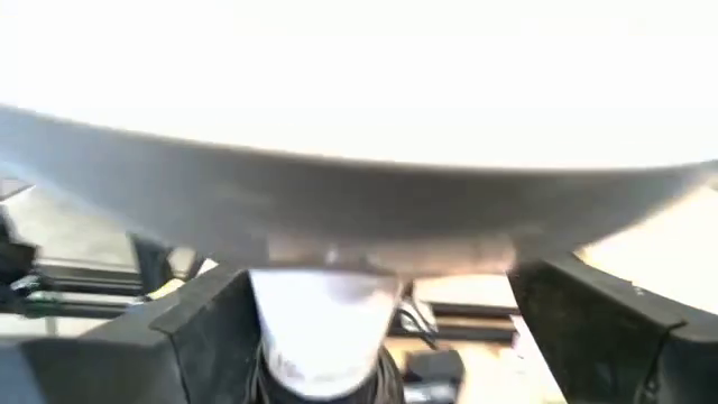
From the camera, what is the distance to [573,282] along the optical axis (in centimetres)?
8.1

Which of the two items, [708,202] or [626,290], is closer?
[626,290]

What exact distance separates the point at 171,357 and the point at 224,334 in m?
0.02

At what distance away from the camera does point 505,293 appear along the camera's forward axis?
0.69m

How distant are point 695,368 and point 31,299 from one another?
761 millimetres

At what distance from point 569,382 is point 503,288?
0.68 meters

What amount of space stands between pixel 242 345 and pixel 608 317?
0.08m

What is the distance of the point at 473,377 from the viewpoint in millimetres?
539

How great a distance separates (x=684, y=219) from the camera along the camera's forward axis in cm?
91.6

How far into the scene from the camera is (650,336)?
6.3cm

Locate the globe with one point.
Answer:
[359,90]

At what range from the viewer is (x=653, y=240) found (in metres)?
0.80

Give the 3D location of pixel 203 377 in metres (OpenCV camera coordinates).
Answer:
(-0.029, 0.033, 0.068)

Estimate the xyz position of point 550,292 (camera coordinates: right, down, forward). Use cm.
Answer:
(4.7, 2.2, 8.8)

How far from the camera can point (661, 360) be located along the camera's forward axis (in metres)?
0.06

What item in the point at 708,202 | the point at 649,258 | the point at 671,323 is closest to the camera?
the point at 671,323

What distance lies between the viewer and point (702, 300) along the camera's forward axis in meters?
0.63

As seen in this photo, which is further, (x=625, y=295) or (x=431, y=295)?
(x=431, y=295)
